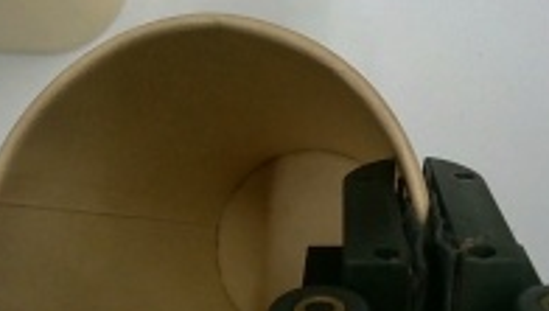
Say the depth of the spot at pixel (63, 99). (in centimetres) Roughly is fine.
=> 12
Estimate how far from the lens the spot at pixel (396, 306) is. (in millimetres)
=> 77
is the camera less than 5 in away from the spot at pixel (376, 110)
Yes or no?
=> yes
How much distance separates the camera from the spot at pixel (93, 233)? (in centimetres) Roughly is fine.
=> 15
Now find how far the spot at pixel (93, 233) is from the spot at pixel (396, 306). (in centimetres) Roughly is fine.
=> 9
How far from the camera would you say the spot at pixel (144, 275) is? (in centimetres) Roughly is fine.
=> 17
